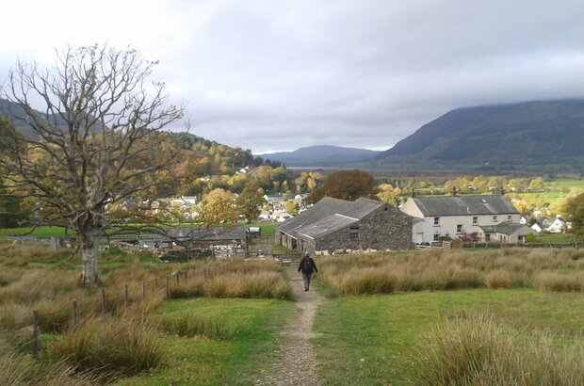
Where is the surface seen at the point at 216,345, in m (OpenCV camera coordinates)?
(-1.47, 2.94, 8.43)

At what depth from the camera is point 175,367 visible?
6.76 metres

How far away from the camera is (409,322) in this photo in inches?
408

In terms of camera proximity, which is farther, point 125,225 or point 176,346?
point 125,225

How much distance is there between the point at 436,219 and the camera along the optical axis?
5609 centimetres

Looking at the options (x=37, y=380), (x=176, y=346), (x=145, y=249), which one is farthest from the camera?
(x=145, y=249)

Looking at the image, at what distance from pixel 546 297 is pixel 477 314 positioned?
552 centimetres

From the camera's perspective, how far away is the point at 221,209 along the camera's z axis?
28250 mm

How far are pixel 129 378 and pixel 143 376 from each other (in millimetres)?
220

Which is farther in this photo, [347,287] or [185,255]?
[185,255]

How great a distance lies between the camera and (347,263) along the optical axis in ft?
76.7

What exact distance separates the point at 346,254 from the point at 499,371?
2678cm

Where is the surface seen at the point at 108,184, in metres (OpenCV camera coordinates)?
(-7.39, -0.36, 17.58)

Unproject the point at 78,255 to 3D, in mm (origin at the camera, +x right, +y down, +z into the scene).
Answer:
(-14222, 4176, 29031)

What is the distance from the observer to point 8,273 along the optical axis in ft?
60.7

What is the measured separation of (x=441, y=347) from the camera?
17.7ft

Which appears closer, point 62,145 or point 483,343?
point 483,343

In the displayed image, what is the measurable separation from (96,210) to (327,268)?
10.5 m

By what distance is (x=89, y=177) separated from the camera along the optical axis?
20500 mm

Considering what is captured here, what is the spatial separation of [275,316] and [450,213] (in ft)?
162

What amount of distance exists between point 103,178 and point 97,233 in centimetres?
225

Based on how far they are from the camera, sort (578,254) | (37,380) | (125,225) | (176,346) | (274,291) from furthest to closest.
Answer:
(578,254)
(125,225)
(274,291)
(176,346)
(37,380)

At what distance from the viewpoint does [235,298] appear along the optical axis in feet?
49.4
